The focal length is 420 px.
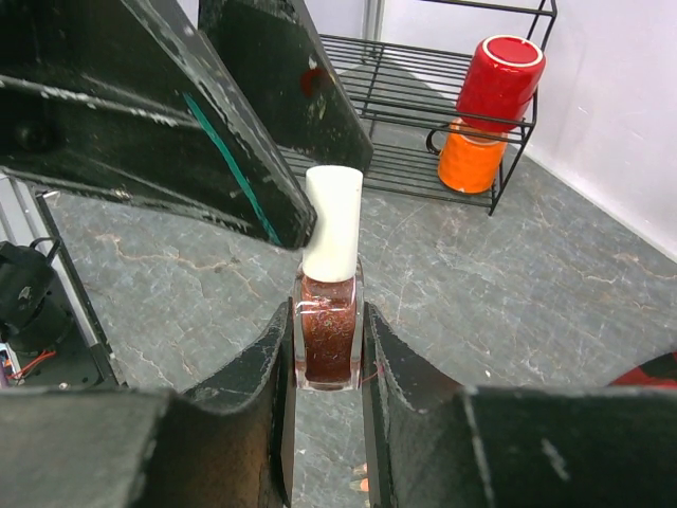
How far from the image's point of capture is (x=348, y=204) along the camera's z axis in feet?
0.36

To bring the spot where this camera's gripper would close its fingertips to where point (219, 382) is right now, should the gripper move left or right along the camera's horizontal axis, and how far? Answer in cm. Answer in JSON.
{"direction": "left", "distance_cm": 2.2}

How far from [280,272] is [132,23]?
1.586 feet

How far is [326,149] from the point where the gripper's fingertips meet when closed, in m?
0.06

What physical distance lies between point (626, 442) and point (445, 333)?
1.661 ft

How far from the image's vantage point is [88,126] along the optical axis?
3.96 inches

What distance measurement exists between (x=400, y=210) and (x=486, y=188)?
0.14m

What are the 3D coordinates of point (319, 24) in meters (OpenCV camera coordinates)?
(-0.033, -0.455, 0.812)

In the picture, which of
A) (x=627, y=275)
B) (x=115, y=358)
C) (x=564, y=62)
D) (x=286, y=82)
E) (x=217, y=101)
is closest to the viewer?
(x=217, y=101)

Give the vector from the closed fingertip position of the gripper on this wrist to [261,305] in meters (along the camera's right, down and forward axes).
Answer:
(-0.095, 0.044, 0.385)

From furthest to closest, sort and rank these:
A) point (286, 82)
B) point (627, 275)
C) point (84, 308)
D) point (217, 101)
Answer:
point (627, 275) > point (84, 308) > point (286, 82) > point (217, 101)

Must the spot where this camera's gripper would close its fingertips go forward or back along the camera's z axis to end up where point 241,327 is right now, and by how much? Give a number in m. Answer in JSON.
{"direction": "forward", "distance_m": 0.366}

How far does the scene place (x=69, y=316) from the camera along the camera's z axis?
19.78 inches

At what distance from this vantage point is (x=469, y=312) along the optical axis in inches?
21.08

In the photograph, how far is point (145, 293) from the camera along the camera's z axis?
539 millimetres

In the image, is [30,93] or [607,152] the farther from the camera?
[607,152]

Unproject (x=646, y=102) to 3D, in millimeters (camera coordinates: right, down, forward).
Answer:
(421, -207, 556)

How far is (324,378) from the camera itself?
0.12m

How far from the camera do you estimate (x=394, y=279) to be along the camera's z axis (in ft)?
1.84

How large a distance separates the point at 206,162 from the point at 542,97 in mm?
719

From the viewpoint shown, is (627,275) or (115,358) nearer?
(115,358)

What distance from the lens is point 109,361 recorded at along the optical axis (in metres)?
0.49

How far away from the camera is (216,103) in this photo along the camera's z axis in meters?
0.09

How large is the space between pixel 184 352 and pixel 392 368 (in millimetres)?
455

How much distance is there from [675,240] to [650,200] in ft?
0.23

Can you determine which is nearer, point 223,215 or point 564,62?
point 223,215

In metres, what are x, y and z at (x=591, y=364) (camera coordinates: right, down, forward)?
(0.311, 0.134, 0.499)
